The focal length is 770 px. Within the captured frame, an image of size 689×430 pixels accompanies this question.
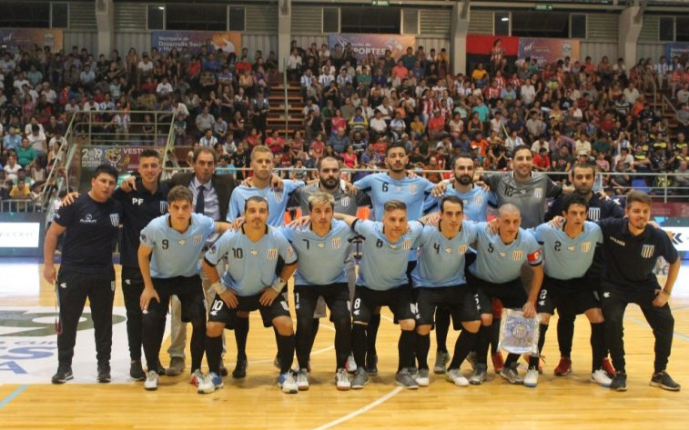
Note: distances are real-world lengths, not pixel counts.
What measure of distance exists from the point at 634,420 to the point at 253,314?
6200 mm

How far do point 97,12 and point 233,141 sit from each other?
7748 millimetres

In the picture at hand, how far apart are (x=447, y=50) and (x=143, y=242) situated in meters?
21.3

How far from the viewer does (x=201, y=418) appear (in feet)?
18.5

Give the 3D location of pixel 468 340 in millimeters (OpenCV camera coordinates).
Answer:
(1096, 1113, 6839)

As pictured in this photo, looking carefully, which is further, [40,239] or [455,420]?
[40,239]

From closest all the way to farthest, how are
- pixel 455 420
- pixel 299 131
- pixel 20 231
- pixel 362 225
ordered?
pixel 455 420 → pixel 362 225 → pixel 20 231 → pixel 299 131

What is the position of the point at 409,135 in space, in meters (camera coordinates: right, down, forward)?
(1.77, -2.17, 21.21)

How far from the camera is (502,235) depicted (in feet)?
22.2

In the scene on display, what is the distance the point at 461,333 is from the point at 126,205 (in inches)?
127

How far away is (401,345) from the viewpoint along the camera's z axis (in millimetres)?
6712

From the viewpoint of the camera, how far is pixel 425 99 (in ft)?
72.8

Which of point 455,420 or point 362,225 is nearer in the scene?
point 455,420

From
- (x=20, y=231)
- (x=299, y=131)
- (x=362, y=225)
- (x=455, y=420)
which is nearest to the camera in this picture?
(x=455, y=420)

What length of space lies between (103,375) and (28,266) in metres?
9.73

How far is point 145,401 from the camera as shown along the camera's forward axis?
6118mm

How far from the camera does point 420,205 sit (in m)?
7.44

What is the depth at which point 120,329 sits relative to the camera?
9.04m

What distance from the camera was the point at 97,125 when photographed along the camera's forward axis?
21.1m

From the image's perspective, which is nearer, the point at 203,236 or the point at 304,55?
the point at 203,236

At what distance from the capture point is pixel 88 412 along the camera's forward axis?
5.77 meters

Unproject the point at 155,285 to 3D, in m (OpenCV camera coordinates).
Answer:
(-1.64, 0.61, 6.70)

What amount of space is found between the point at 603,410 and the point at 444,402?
4.01 ft
